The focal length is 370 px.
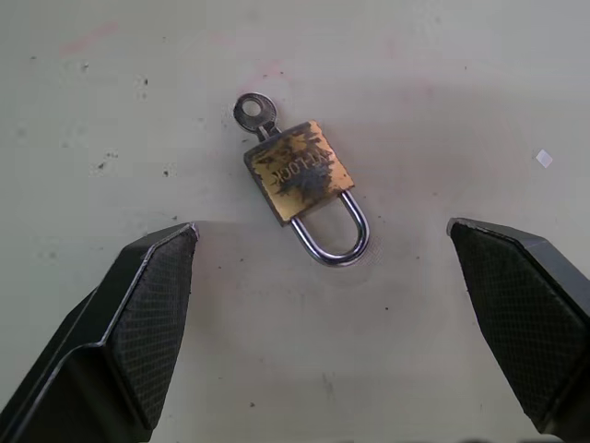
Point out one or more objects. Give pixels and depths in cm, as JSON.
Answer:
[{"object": "brass padlock", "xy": [300, 172], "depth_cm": 10.1}, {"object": "key", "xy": [255, 112], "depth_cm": 11.1}]

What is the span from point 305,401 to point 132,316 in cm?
5.8

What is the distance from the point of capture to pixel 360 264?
10.6cm

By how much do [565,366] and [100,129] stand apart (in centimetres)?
12.3

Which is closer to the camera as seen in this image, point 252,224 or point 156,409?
point 156,409

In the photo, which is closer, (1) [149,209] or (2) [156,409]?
(2) [156,409]

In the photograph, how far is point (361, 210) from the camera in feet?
0.357

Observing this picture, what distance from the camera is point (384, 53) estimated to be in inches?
4.80

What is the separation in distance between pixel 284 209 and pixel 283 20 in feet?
0.213

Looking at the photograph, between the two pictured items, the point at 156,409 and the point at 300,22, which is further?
the point at 300,22

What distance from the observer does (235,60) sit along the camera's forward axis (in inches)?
4.47

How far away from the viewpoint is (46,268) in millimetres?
96

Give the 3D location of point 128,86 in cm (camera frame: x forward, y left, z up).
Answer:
(10.9, 4.9, 4.0)

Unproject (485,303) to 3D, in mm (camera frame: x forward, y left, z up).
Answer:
(84, -45, -19)

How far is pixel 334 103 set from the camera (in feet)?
0.377

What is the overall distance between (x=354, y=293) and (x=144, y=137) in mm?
76

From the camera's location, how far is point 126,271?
0.068m

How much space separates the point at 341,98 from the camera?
0.380 ft
